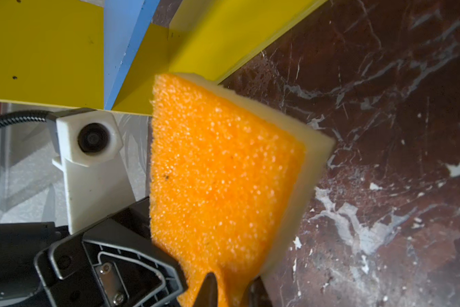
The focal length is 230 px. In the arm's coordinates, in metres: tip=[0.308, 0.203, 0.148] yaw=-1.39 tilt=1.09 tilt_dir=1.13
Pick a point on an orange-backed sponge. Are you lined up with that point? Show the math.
Orange-backed sponge: pixel (239, 160)
Where the gripper would land, going straight down: (386, 231)
Offset right in the picture ~ 0.025 m (measured in the arm's xy plane; from this camera angle, the point appears left of the landing spot)
Offset up in the picture ~ 0.045 m
Picture right, in the arm's axes = (cos(yaw), sin(yaw)) = (cos(-1.39), sin(-1.39)) = (0.180, -0.984)
Picture up, in the arm's axes = (-sin(yaw), cos(yaw)) = (0.984, 0.180)
Move = offset right * picture right + offset up * picture up = 0.025 * (0.180, -0.984) + 0.045 * (0.984, 0.180) = (0.049, -0.017) m
Target = tip + move = (0.308, 0.203) + (0.049, -0.017) = (0.357, 0.186) m
Length of the move = sqrt(0.049**2 + (-0.017)**2) = 0.052 m
Lined up (within 0.02 m)? 0.052 >= 0.02, so no
